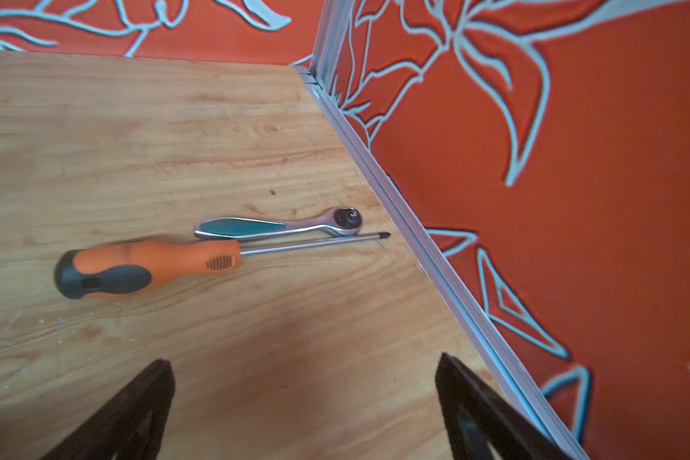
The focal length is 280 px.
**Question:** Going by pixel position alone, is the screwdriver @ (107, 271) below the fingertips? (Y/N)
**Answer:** N.

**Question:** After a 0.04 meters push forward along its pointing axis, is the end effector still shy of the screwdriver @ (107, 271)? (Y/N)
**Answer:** Y

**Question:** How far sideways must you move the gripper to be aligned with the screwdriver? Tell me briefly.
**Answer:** About 0.122 meters to the left, I think.

